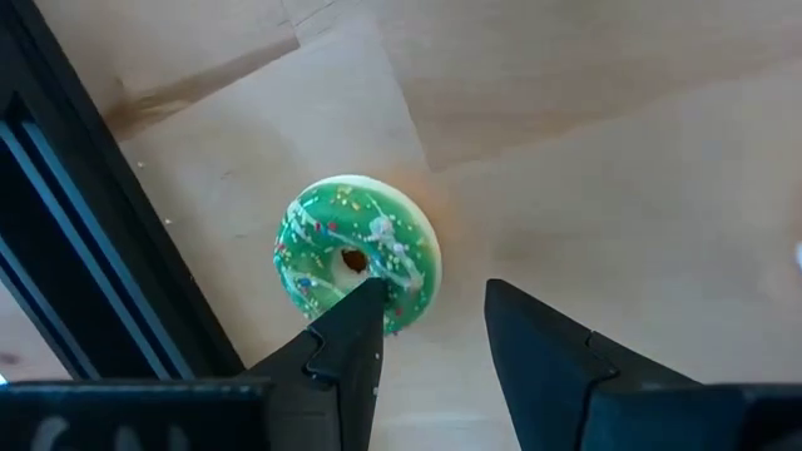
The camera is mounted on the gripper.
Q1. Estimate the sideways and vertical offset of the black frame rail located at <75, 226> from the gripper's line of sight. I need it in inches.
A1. 4.5 to the left / 0.5 up

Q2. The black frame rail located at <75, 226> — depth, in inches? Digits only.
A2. 5.0

